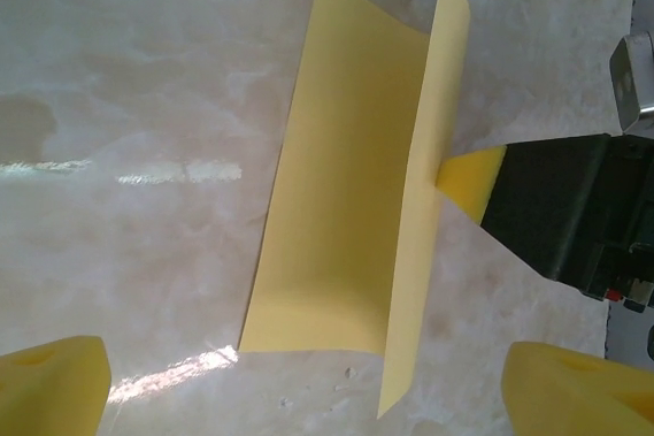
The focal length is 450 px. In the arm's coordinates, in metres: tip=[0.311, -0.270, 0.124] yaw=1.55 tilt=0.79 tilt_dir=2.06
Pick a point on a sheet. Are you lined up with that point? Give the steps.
Sheet: at (339, 204)
Going straight down, the gripper lands at: (119, 261)
Gap right in the picture ≈ 0.116 m
Gap up in the picture ≈ 0.013 m
Picture right, in the arm's axes = (cos(yaw), sin(yaw)) = (cos(1.55), sin(1.55)) = (0.021, 1.000)
Picture up, in the arm's axes = (-sin(yaw), cos(yaw)) = (-1.000, 0.021)
Move = gap right × picture right + gap up × picture up = 0.116 × (0.021, 1.000) + 0.013 × (-1.000, 0.021) = (-0.011, 0.116) m
Target = tip + move = (0.311, -0.270) + (-0.011, 0.116) = (0.300, -0.154) m
Length of the move = √((-0.011)² + 0.116²) = 0.117 m
Lined up (within 0.02 m)? 0.117 ≥ 0.02, so no
